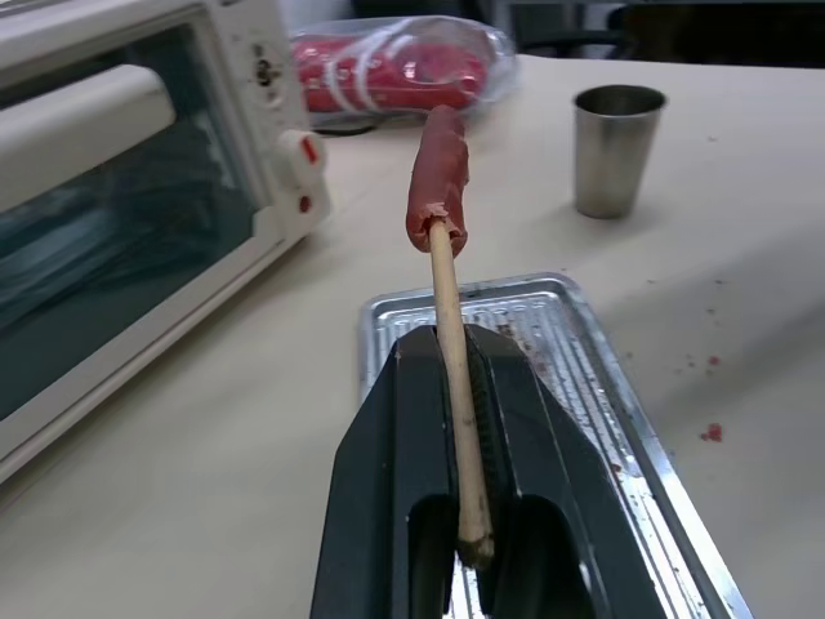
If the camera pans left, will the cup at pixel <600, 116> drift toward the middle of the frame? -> no
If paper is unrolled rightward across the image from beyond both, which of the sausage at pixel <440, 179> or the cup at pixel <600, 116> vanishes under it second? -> the cup
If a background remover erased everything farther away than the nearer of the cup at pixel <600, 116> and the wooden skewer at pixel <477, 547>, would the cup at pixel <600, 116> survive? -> no
